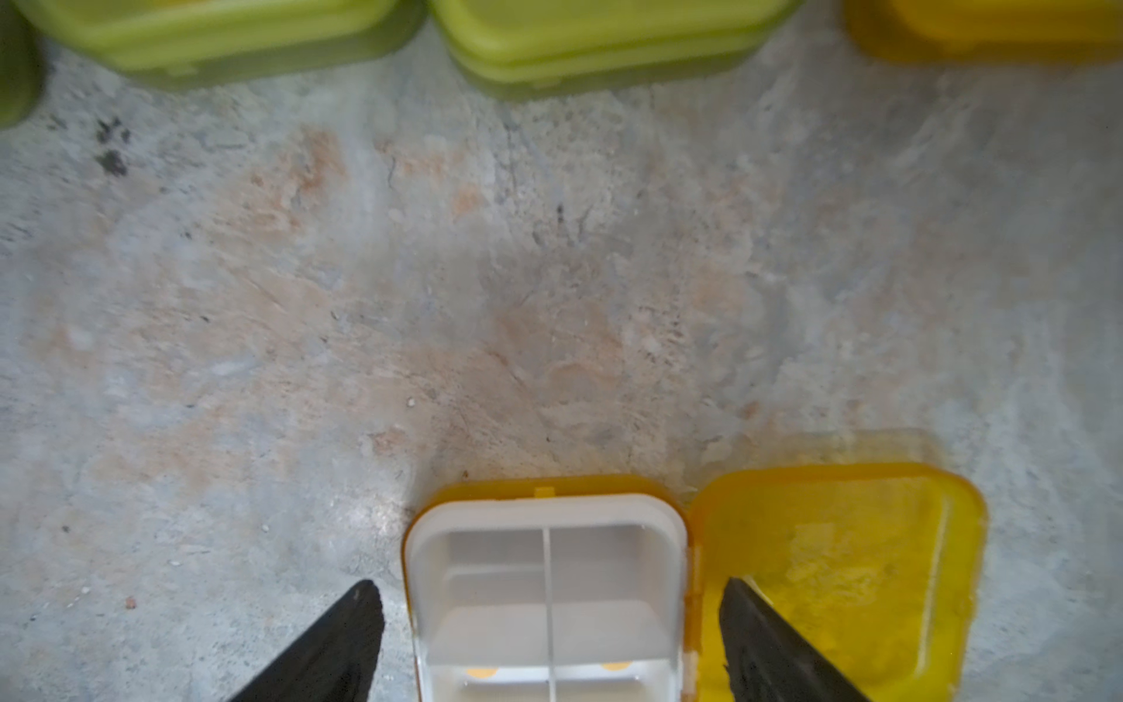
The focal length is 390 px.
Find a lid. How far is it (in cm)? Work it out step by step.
Location: (855, 544)
Edge pixels: (692, 582), (974, 582)
Size in pixels = 974 - 692 = 282 px
Actual size ≈ 8.1 cm
Depth = focal length * actual size / size in pixels = 390 * 8.1 / 282 = 11.2 cm
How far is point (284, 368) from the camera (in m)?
0.100
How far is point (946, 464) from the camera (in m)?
0.106
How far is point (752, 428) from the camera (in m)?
0.104
